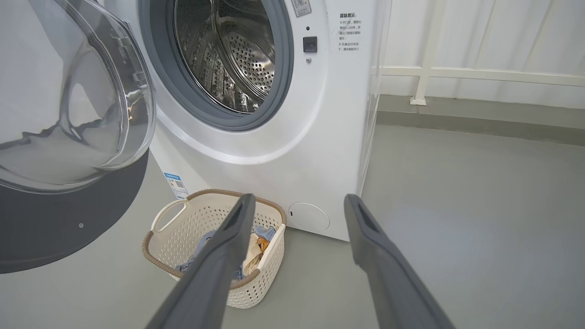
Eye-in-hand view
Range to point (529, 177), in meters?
0.708 meters
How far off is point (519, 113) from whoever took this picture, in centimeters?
93.5 centimeters
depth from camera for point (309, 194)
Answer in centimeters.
50.4 centimeters
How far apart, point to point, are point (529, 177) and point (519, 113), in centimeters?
40.7 centimeters
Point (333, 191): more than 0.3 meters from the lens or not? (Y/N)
Y
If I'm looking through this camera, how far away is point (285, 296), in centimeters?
47.9 centimeters
